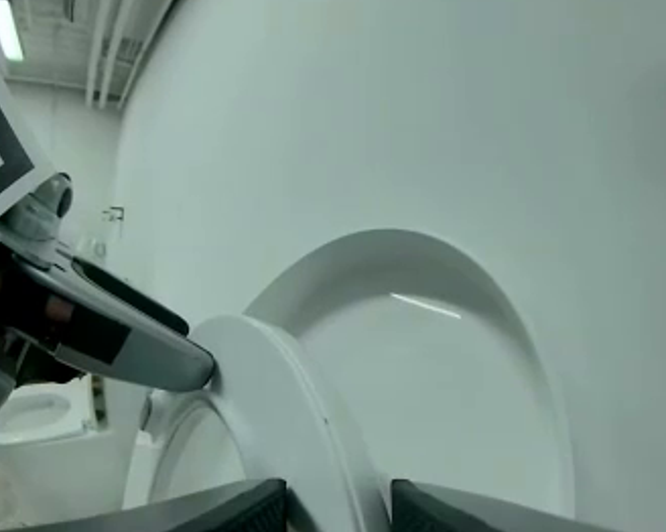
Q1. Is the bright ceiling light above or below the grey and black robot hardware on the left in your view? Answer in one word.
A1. Above

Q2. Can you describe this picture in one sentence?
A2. A rounded white panel stands between two dark-tipped gripper fingers, with large pale surfaces around it and grey and black robot hardware on the left.

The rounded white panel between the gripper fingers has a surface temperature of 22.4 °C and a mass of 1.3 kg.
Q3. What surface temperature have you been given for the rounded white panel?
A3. Its surface temperature is 22.4 °C.

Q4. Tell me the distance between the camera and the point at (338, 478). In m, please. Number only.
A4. 0.092

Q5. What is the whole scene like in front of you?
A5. The view is mostly pale white and grey, with a rounded white panel between your gripper fingers and a large oval shape beside it. Grey and black robot hardware reaches in from the left. Pipes and a bright light can be seen near the ceiling in the upper left.

